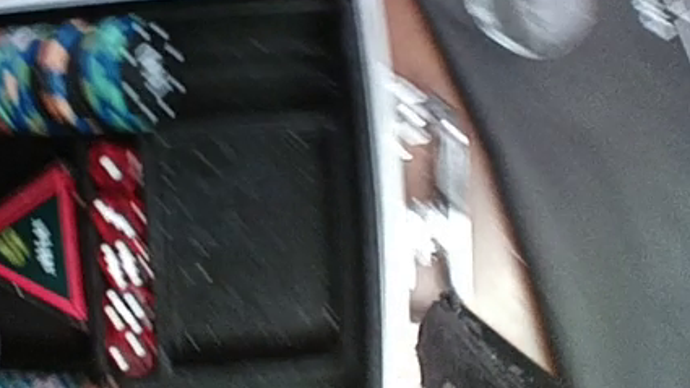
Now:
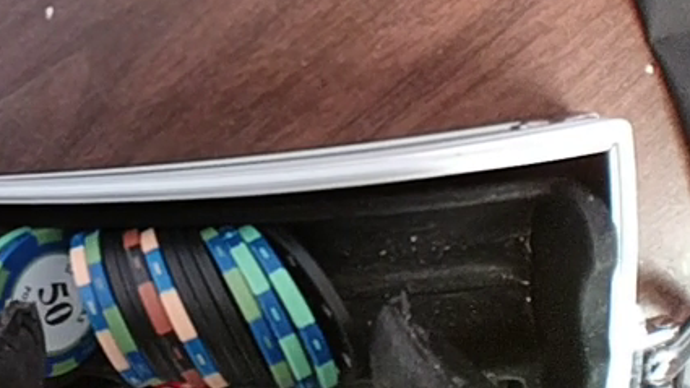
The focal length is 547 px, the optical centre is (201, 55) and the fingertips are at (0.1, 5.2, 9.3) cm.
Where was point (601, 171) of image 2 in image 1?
out of view
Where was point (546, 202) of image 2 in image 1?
[325, 19]
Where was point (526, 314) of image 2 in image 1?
[328, 92]
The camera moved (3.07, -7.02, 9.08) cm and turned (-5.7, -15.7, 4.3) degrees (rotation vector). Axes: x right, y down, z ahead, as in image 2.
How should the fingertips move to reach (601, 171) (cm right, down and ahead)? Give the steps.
Same point in image 1: out of view, so can't triangulate
Depth by eye ≈ 7.8 cm
Right of the camera ≈ 7.1 cm
Down from the camera ≈ 2.1 cm
From the fingertips = (right, down, depth) - fingertips = (7.1, 2.1, 7.8) - (0.1, 5.2, 9.3) = (7.0, -3.1, -1.5) cm
Is that point where the fingertips would close? no
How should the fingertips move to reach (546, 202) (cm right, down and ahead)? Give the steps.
Same point in image 1: (325, 19)
Lens distortion: too large to triangulate
Depth by eye ≈ 9.2 cm
Right of the camera ≈ 6.9 cm
Down from the camera ≈ 2.9 cm
From the fingertips = (right, down, depth) - fingertips = (6.9, 2.9, 9.2) - (0.1, 5.2, 9.3) = (6.8, -2.3, -0.1) cm
Is that point where the fingertips would close? no
